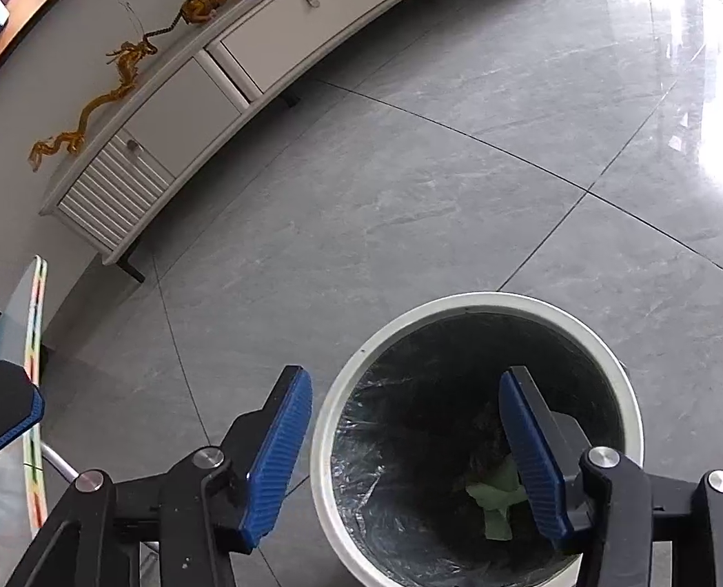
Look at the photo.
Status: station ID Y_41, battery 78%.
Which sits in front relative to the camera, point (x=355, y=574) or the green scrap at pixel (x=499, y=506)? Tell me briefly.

Point (x=355, y=574) is closest.

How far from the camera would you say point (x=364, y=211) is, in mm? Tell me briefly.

It's about 850 millimeters away.

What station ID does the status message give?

Y_41

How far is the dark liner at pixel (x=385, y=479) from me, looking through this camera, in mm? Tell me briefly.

Somewhere near 358 millimeters.

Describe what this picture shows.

An open gripper with blue pads is above a lined trash bin on a grey tiled floor, with a low cabinet topped by amber-coloured ornaments in the background.

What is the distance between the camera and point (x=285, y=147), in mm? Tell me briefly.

Around 1141 millimeters.

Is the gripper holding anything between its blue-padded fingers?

No, the gripper's fingers are open and not holding anything.

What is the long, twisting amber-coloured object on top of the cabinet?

It looks like a dragon-shaped ornament.

